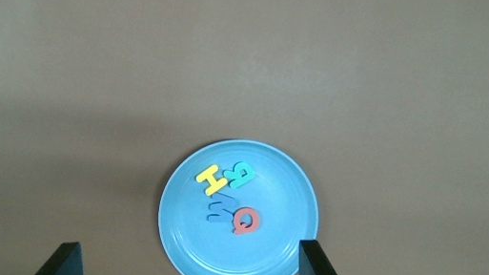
(1) how far do the fingers have to go forward to get to the blue plate at pixel (281, 258)
(in cm) Leave out the unit.
Solution: 28.5
(2) Based on the wrist camera, what up or down move of the end effector aligns it with the blue plate at pixel (281, 258) in cm?
Solution: 16.0 down
(3) How much left-right adjustment before the fingers are lined up with the blue plate at pixel (281, 258) in cm?
Solution: 9.7 to the right
